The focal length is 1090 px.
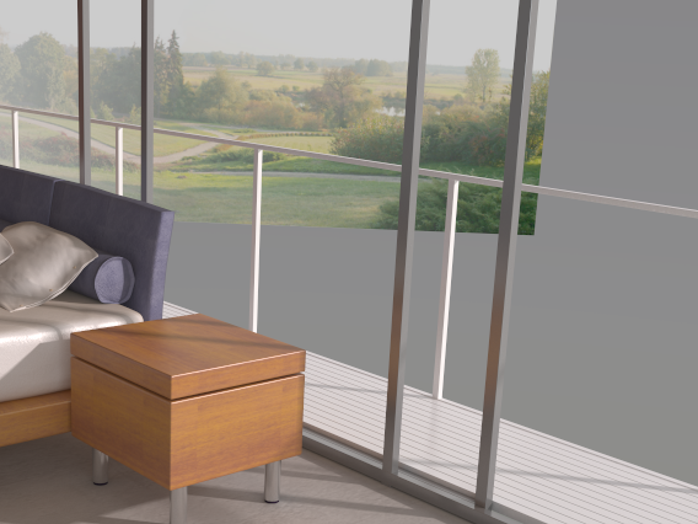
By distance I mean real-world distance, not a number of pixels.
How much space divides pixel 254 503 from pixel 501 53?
70.5 ft

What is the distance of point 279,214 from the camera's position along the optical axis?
24647 mm

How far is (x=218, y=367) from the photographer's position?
351 cm

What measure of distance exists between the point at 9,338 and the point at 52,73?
69.2 ft

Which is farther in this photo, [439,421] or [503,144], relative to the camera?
[503,144]

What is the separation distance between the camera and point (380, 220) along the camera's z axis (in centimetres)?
2483

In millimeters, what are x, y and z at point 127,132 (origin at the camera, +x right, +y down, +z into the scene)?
(-4862, -2827, 24086)

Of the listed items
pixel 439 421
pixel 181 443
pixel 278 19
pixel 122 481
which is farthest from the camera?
pixel 278 19

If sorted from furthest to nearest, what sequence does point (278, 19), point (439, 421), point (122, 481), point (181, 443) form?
point (278, 19) → point (439, 421) → point (122, 481) → point (181, 443)

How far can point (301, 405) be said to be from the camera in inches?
149

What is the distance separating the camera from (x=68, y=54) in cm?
2369

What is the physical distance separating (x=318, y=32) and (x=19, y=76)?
6.52 metres

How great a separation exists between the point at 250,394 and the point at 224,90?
21.0 metres

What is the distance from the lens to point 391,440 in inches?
158

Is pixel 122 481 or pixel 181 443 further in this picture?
pixel 122 481

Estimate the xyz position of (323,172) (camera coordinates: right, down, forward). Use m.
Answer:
(-0.56, -1.98, 24.54)

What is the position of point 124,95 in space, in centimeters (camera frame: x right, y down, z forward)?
(-487, -360, 2393)

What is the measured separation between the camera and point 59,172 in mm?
24156

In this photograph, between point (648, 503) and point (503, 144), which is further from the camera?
point (503, 144)

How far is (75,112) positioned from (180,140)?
2321 millimetres

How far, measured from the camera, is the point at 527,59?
3470mm

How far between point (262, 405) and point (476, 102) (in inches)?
843

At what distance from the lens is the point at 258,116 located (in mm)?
24211
